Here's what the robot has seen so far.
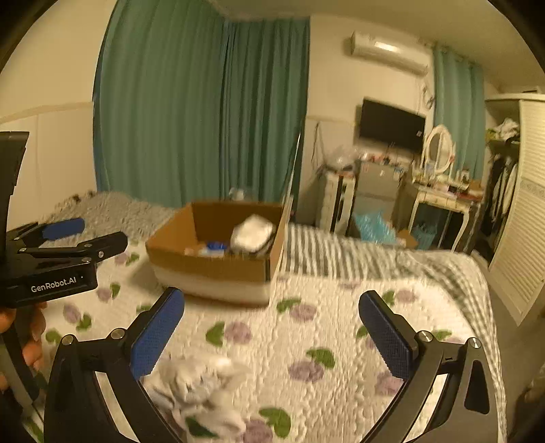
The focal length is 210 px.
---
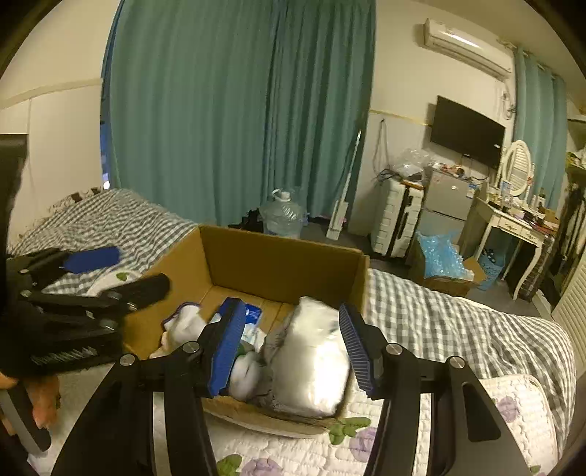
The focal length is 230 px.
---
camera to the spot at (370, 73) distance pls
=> 1.44 meters.
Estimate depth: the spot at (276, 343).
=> 0.15 meters.
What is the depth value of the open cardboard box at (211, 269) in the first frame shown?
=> 0.30 meters.
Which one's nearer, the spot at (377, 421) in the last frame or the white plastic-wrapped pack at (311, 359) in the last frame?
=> The white plastic-wrapped pack at (311, 359) in the last frame.
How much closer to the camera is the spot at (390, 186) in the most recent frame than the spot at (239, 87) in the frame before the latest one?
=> 0.47 meters.
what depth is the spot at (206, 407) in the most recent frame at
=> 0.13 meters.
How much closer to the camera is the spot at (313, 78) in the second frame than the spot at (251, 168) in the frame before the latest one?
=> 0.66 meters.
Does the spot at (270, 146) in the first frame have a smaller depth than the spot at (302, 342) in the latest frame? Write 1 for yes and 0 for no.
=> 0
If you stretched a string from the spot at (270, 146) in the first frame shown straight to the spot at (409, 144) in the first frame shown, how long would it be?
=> 1.50 meters.
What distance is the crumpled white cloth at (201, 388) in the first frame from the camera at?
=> 0.17 meters.
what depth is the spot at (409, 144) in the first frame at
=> 1.71 meters.
